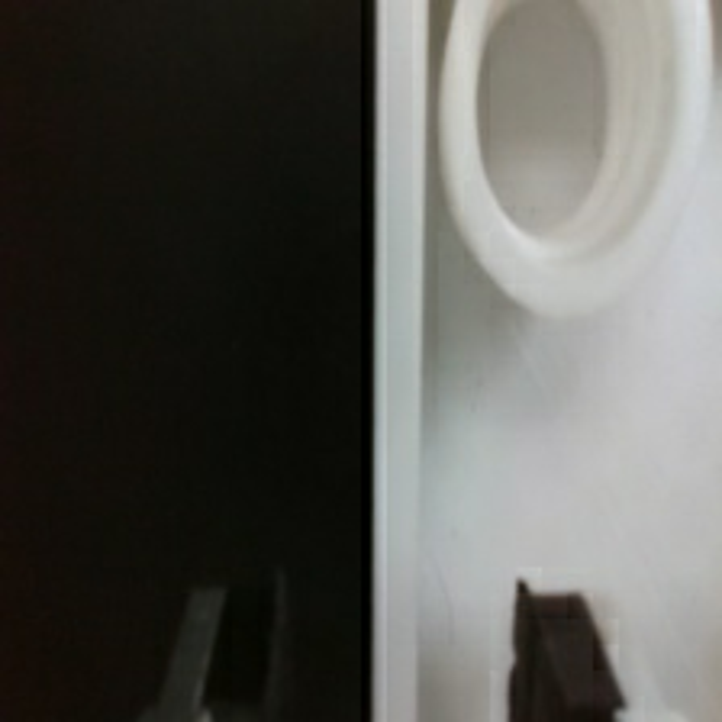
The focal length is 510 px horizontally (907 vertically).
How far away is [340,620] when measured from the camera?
0.342 ft

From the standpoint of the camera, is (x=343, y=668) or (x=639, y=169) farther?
(x=343, y=668)

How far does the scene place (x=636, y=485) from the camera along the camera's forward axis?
9.6 cm

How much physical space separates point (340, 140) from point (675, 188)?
0.178 feet

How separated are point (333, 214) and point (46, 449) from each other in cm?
6.7

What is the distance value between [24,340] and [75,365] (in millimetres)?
11

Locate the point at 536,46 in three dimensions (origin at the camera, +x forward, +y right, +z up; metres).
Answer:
(0.090, 0.030, 0.030)

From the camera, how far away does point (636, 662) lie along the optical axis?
0.327 ft

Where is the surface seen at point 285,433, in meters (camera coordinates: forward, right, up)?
(0.101, -0.016, -0.009)

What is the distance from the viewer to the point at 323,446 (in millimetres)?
101

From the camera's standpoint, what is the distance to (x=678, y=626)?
98mm

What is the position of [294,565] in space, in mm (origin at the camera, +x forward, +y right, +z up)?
(104, -15, -24)

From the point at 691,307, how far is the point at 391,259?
0.194 feet

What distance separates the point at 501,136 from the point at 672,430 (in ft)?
0.14

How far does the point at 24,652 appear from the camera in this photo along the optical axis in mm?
112

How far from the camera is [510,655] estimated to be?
10.1cm

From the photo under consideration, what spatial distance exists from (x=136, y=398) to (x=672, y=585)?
10.7 centimetres

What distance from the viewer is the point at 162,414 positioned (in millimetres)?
103

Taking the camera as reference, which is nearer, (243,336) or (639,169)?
(639,169)

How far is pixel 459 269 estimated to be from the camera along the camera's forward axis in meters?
0.10
